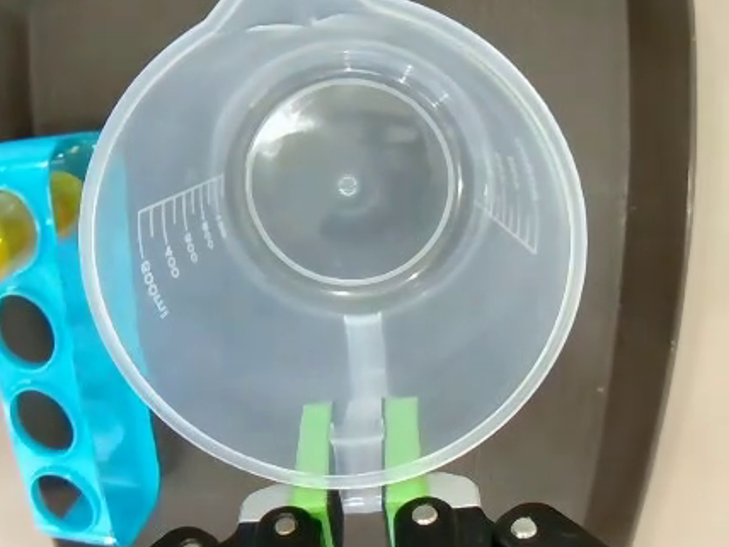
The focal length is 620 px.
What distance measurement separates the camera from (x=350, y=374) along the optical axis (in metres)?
0.16

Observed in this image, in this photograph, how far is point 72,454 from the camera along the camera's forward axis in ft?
0.71

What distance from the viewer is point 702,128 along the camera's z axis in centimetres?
23.5

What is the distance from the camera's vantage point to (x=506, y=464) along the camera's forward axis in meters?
0.28

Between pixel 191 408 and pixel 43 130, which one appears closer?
pixel 191 408

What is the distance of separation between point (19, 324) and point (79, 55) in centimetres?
11.5

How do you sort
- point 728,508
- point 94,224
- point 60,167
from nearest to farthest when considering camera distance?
point 94,224 → point 60,167 → point 728,508

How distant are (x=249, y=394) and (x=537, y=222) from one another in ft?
0.24

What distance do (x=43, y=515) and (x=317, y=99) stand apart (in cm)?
20.4

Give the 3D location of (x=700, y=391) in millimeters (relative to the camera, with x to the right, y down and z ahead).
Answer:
(166, 56, 269)

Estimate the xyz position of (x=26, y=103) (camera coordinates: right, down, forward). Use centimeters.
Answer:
(-14.4, -7.4, 23.1)

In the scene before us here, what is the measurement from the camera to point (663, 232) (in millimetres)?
226

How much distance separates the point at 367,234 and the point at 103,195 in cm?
12.4

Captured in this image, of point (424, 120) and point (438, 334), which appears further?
point (424, 120)

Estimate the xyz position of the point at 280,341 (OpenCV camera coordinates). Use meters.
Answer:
(-0.022, 0.018, 0.162)

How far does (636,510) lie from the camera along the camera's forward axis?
0.25m

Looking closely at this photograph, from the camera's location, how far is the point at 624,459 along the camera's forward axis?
0.847 ft

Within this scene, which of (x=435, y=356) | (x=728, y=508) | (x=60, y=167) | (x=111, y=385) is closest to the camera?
(x=435, y=356)

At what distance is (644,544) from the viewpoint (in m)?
0.29

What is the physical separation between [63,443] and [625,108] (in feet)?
0.86

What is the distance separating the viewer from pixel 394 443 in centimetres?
12.3

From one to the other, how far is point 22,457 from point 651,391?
26.2 centimetres

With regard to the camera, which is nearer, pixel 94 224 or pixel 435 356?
pixel 94 224
